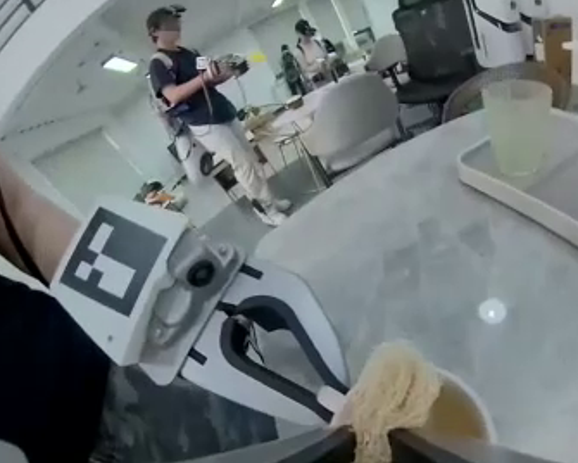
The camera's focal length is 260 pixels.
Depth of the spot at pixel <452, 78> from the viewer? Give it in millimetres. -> 1629
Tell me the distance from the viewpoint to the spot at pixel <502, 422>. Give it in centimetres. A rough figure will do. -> 11
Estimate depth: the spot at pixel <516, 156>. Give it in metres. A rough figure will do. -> 0.24
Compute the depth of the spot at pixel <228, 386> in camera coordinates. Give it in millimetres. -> 145
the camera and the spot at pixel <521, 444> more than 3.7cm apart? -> yep
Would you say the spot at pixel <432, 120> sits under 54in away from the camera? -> nope
